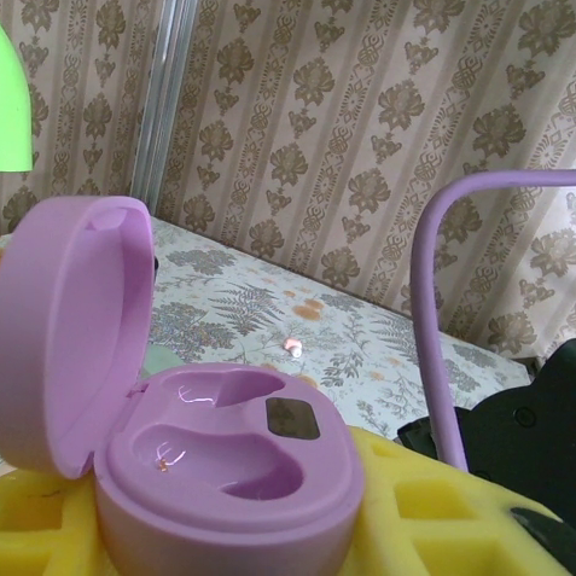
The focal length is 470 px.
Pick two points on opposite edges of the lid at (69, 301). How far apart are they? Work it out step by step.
True size ≈ 3.5 cm
Endpoints: (44, 471), (86, 197)
Size in pixels = √((86 - 44)² + (471 - 197)²) = 277 px
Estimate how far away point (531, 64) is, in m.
0.63
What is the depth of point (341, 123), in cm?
74.5
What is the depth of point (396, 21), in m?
0.68
